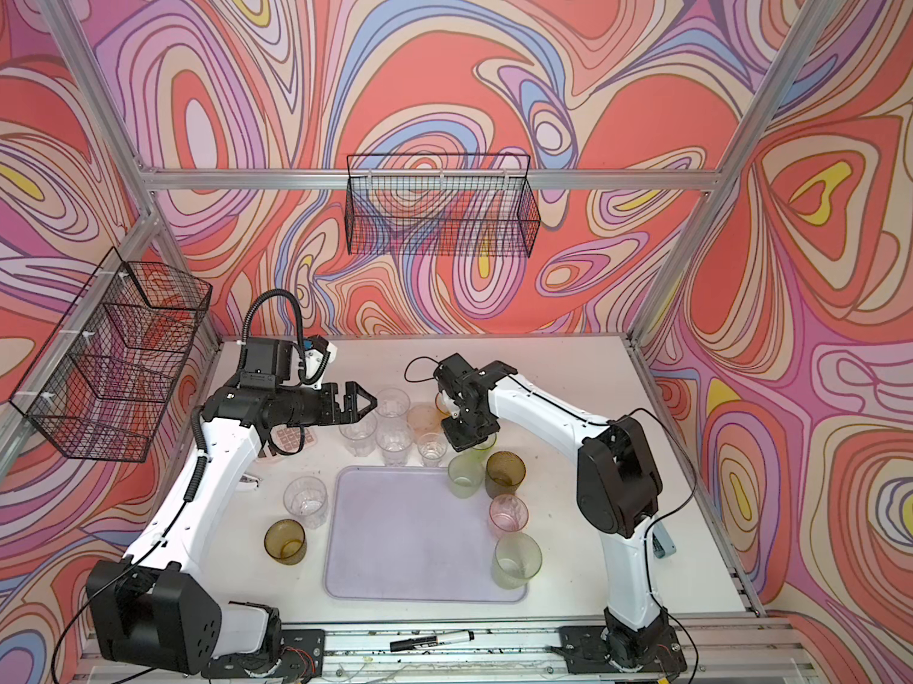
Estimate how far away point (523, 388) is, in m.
0.657
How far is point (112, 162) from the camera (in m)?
0.848
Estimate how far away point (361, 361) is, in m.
1.270
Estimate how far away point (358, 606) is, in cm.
81.7
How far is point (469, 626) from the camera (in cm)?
78.3
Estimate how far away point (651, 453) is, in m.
0.561
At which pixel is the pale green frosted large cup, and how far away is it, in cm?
(517, 557), 83.7 cm
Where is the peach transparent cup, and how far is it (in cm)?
(422, 418), 100.6 cm
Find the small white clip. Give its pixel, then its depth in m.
(249, 483), 0.936 m
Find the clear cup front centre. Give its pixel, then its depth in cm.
(394, 437), 100.5 cm
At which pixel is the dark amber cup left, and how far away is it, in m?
(285, 541), 0.857 m
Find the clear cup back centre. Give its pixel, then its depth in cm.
(392, 403), 104.8 cm
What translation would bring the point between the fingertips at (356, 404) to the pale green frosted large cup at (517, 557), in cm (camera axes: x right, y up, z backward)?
29.9, -29.3, -5.2
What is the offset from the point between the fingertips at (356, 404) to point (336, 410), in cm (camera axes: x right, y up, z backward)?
-2.0, -0.3, 9.9
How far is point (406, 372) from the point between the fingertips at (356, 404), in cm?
11.2
